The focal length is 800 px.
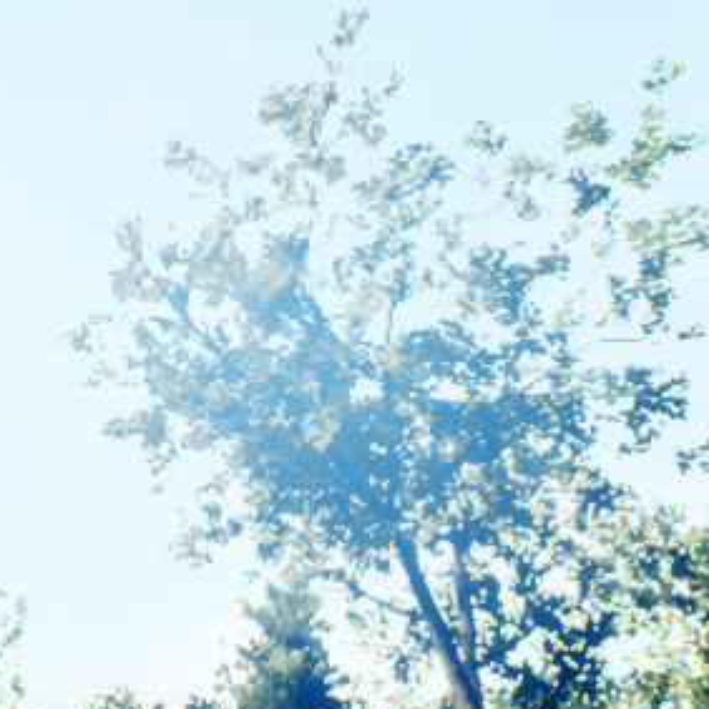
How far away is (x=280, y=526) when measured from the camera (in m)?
26.8

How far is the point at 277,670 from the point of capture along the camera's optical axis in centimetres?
3062

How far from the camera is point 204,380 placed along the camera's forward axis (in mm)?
22490

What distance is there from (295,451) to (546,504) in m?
11.3

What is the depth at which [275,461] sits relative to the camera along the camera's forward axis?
22.4m

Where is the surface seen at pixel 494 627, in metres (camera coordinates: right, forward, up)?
(3.40, 22.62, -7.20)

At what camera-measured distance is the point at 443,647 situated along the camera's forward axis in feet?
66.4

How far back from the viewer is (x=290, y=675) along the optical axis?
3077 centimetres

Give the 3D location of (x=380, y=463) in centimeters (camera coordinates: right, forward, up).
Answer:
(51, 2297, -303)

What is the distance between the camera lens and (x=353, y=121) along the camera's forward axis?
20.5 metres

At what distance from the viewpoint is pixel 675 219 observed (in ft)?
64.7

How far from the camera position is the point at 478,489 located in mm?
25202

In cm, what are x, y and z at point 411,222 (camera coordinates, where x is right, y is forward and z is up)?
(117, 2023, 322)
